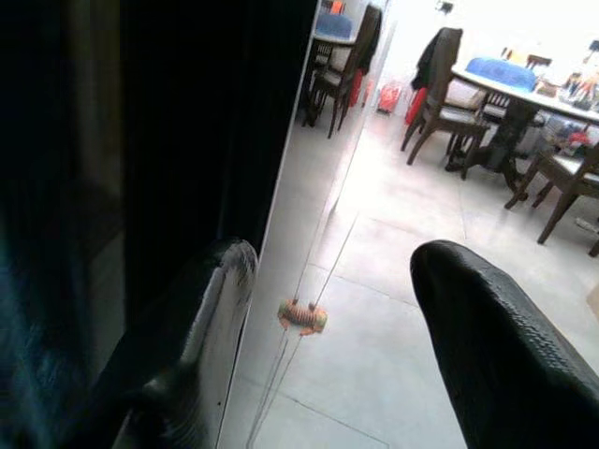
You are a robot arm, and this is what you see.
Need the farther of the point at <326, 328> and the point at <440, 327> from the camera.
the point at <326, 328>
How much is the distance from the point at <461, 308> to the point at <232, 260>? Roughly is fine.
49 millimeters
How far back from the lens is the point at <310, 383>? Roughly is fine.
953 millimeters
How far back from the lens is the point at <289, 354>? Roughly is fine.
1003 millimeters
